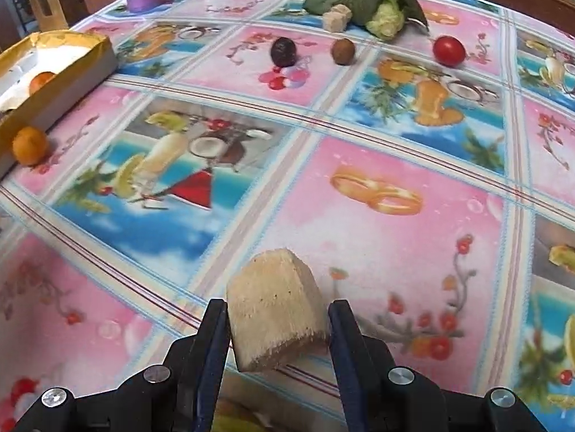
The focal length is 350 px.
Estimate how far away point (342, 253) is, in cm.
17.0
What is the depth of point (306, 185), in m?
0.197
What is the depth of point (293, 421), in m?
0.124
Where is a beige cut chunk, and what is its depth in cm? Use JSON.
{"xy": [278, 317], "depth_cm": 10.1}
